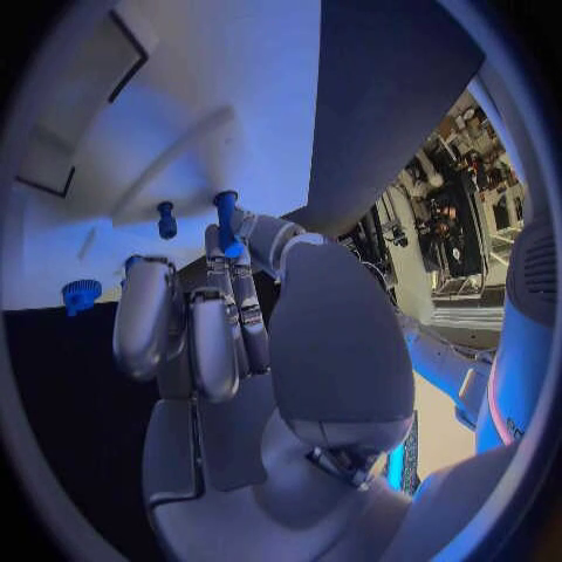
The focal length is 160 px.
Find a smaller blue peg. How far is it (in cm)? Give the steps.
Pixel: (168, 218)
Edge pixels: (166, 201), (168, 239)
Size in pixels = √((168 - 166)² + (239 - 201)²) = 38 px
Actual size ≈ 2.4 cm
Depth = focal length × actual size / size in pixels = 160 × 2.4 / 38 = 10.1 cm
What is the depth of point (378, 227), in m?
0.480
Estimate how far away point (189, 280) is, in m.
0.341
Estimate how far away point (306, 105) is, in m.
0.077
